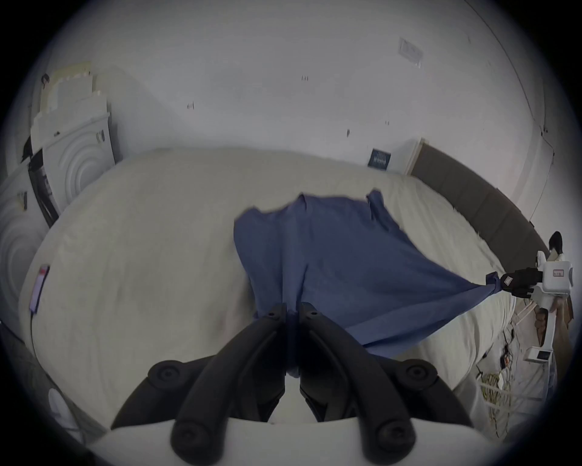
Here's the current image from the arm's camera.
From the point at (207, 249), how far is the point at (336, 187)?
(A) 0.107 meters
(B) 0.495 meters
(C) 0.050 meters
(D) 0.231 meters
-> B
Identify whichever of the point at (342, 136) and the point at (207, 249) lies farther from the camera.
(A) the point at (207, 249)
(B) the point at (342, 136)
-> B
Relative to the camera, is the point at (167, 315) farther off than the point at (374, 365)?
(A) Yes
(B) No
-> A
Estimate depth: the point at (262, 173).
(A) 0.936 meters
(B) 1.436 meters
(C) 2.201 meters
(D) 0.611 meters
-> D
